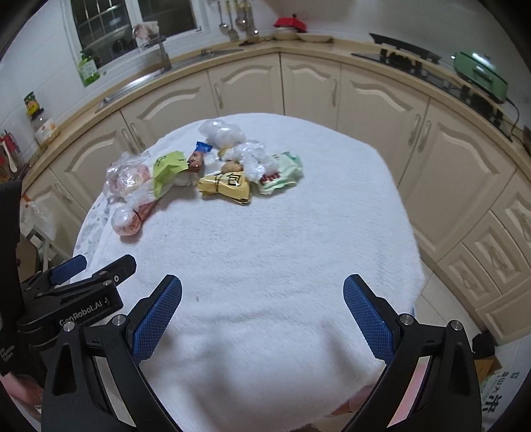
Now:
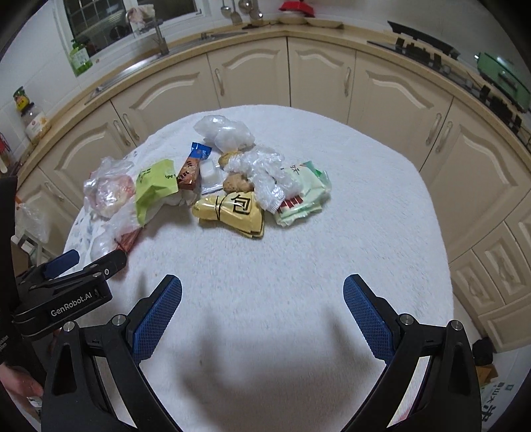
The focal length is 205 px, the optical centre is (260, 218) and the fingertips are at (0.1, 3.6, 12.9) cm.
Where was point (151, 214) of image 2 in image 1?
[164, 190]
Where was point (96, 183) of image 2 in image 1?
[117, 169]
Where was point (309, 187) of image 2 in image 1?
[285, 167]
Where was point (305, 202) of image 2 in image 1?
[282, 176]
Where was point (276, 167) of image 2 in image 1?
[259, 152]
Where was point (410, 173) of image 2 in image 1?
[373, 159]
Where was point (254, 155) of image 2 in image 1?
[244, 145]
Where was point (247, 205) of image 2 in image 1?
[238, 179]
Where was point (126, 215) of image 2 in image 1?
[144, 190]
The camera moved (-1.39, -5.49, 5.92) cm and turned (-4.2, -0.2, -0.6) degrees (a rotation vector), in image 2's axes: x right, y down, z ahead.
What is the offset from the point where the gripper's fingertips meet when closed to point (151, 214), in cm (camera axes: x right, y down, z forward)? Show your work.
Match in image 1: (164, 190)
Lens distortion: too large to triangulate
Depth ≈ 19.3 cm
Right of the camera ≈ -11.4 cm
Down from the camera ≈ -0.4 cm
Offset = (right, down, depth) - fingertips = (-11.4, -0.4, 19.3) - (0.1, 3.6, 12.9) = (-11.5, -4.0, 6.4) cm
Between the fingers? no
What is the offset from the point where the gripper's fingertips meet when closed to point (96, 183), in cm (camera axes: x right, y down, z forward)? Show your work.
Match in image 1: (117, 169)
Lens distortion: too large to triangulate
Depth ≈ 20.8 cm
Right of the camera ≈ -22.1 cm
Down from the camera ≈ -4.7 cm
Offset = (right, down, depth) - fingertips = (-22.1, -4.7, 20.8) - (0.1, 3.6, 12.9) = (-22.2, -8.3, 7.9) cm
Between the fingers? no
